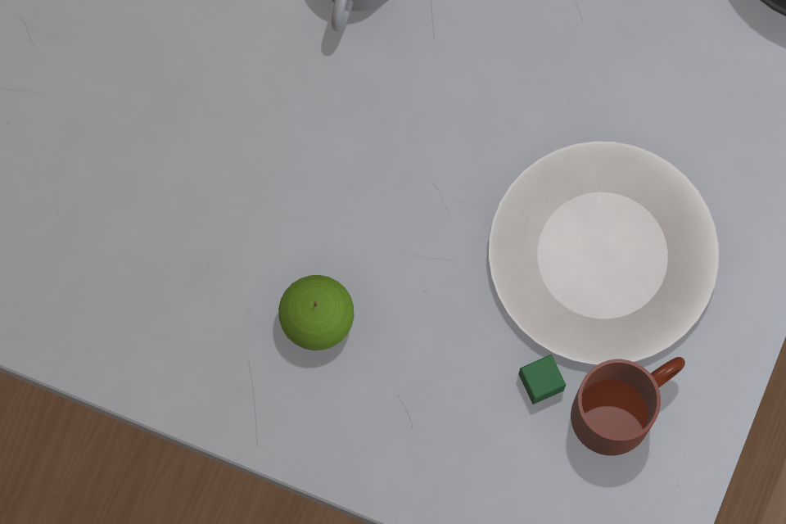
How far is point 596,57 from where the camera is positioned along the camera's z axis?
2.159 m

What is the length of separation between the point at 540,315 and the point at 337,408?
191 millimetres

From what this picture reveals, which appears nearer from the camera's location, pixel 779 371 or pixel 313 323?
pixel 313 323

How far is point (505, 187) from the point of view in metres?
2.130

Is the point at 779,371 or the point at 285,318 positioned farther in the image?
the point at 779,371

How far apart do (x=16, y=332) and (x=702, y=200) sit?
60.4cm

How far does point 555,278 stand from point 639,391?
122 mm

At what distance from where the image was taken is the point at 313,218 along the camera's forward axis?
83.57 inches

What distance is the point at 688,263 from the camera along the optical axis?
2104 mm

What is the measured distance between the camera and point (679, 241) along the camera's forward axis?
211.1 cm

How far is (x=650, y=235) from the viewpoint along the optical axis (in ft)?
6.944

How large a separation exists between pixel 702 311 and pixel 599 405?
120mm

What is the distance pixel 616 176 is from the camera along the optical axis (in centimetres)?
212.3

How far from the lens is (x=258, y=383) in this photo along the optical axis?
2088mm

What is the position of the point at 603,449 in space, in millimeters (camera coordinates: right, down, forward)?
(177, 157, 2048)

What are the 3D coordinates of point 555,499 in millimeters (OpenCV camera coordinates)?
(138, 201, 2066)

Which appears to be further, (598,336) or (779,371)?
(779,371)
